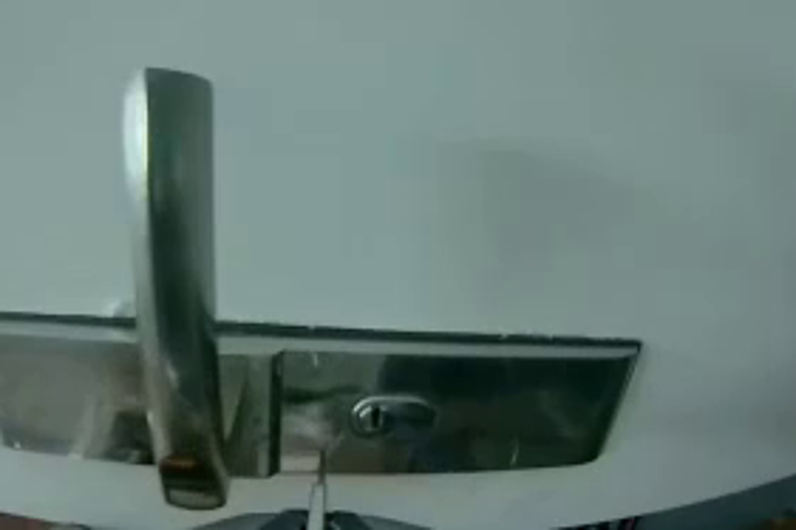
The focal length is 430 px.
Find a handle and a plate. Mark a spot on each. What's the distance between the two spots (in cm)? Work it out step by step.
Handle: at (174, 270), depth ~ 10.2 cm
Plate: at (525, 401), depth ~ 19.7 cm
Offset in the image plane ~ 14.2 cm
Depth offset = 19.7 - 10.2 = 9.5 cm
Distance = sqrt(offset in the image plane**2 + depth offset**2) = sqrt(14.2**2 + 9.5**2) = 17.1 cm
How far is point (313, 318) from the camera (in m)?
0.179
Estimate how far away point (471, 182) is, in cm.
16.7
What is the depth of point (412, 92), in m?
0.153
